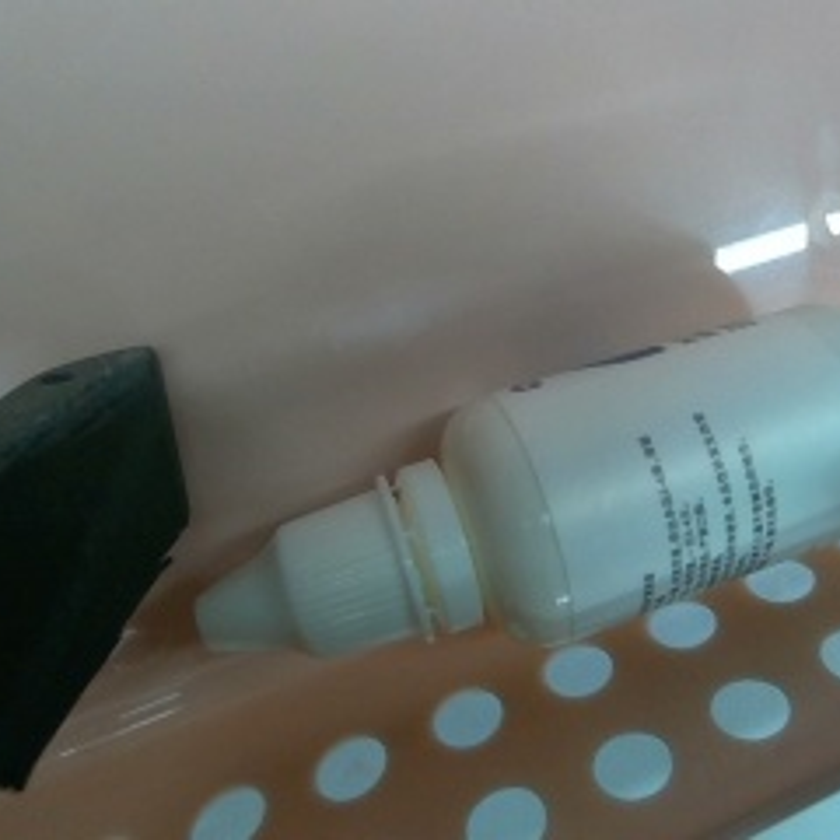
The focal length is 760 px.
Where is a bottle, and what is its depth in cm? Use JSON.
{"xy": [656, 470], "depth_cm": 8.3}
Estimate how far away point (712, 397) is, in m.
0.086
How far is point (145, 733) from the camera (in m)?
0.097
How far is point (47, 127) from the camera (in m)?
0.078
